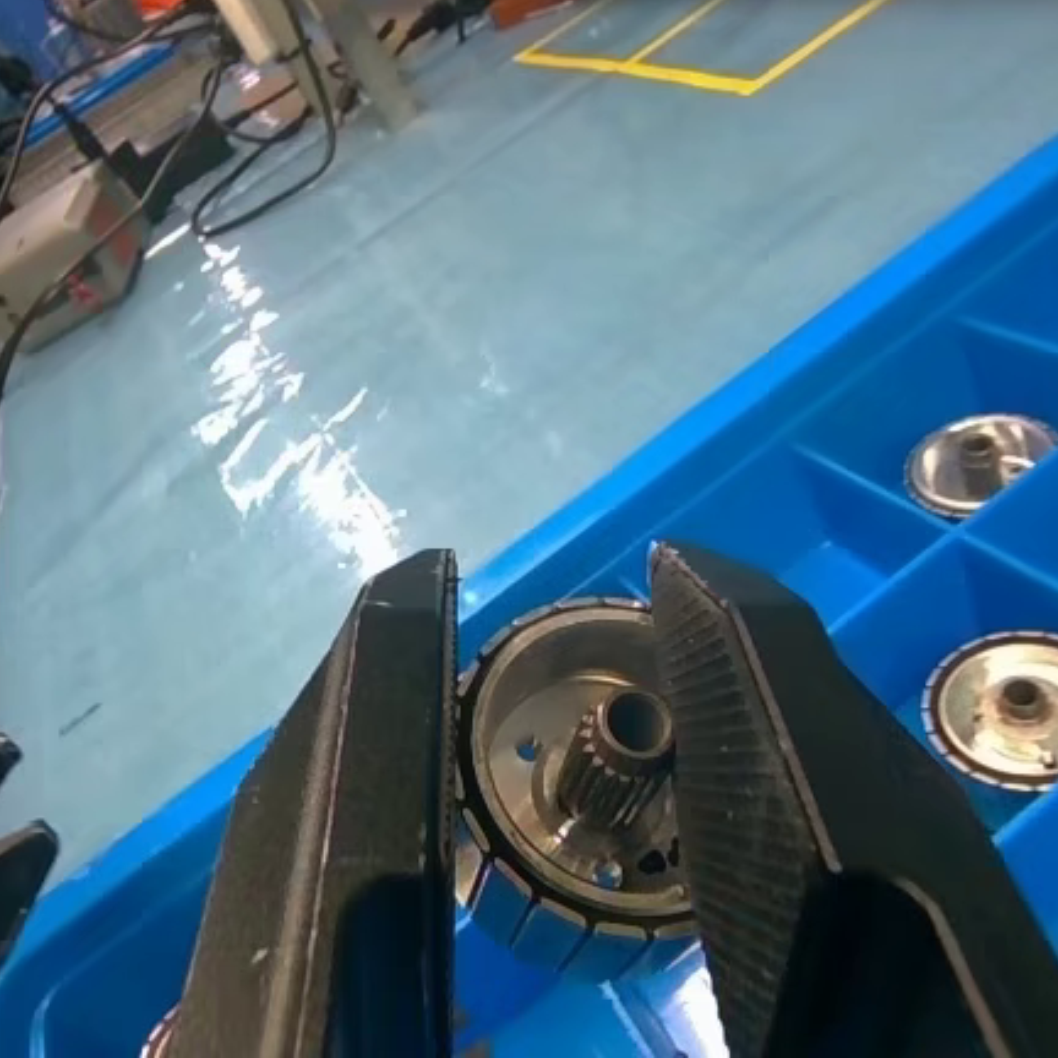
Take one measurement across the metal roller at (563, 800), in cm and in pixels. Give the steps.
Physical size: about 3.7 cm
Endpoints: (544, 607), (581, 975)
Size in pixels = sqrt((581 - 544)^2 + (975 - 607)^2) = 370 px
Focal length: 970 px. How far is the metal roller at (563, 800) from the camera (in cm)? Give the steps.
Depth = focal length * physical size / size in pixels = 970 * 3.7 / 370 = 9.7 cm
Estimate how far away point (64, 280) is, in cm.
73.9
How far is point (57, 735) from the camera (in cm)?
38.5
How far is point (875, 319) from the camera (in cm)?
23.5
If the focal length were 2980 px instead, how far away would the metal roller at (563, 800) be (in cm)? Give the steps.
Depth = focal length * physical size / size in pixels = 2980 * 3.7 / 370 = 29.8 cm
